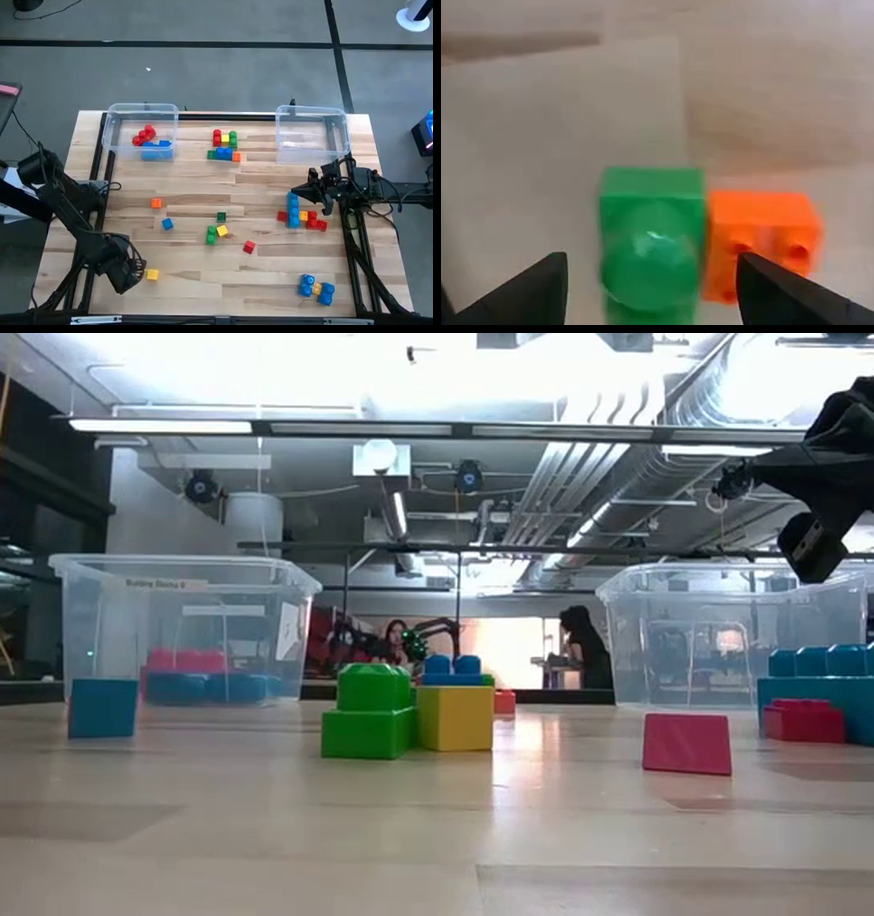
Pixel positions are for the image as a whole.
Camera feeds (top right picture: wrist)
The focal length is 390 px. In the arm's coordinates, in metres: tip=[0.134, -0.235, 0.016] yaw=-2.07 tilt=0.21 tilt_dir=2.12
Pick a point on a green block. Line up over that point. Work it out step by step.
Green block: at (649, 273)
Where the gripper would land: (656, 271)
Offset right in the image ~ -0.002 m
Offset up in the image ~ 0.005 m
Image right, in the arm's axes = (cos(yaw), sin(yaw)) = (cos(-2.07), sin(-2.07)) = (-0.479, -0.878)
Image up, in the arm's axes = (-sin(yaw), cos(yaw)) = (0.878, -0.479)
Move = offset right * image right + offset up * image up = -0.002 * (-0.479, -0.878) + 0.005 * (0.878, -0.479) = (0.005, -0.001) m
Goal = tip + move = (0.134, -0.235) + (0.005, -0.001) = (0.139, -0.236) m
Distance to move = sqrt(0.005**2 + (-0.001)**2) = 0.005 m
Already lined up (within 0.02 m)? 0.005 < 0.02, so yes
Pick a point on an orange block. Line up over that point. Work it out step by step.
Orange block: at (761, 243)
Where the gripper would land: (656, 271)
Offset right in the image ~ 0.029 m
Offset up in the image ~ 0.007 m
Image right, in the arm's axes = (cos(yaw), sin(yaw)) = (cos(-2.07), sin(-2.07)) = (-0.479, -0.878)
Image up, in the arm's axes = (-sin(yaw), cos(yaw)) = (0.878, -0.479)
Move = offset right * image right + offset up * image up = 0.029 * (-0.479, -0.878) + 0.007 * (0.878, -0.479) = (-0.008, -0.029) m
Goal = tip + move = (0.134, -0.235) + (-0.008, -0.029) = (0.126, -0.264) m
Distance to move = sqrt((-0.008)**2 + (-0.029)**2) = 0.030 m
Already lined up (within 0.02 m)? 0.030 >= 0.02, so no
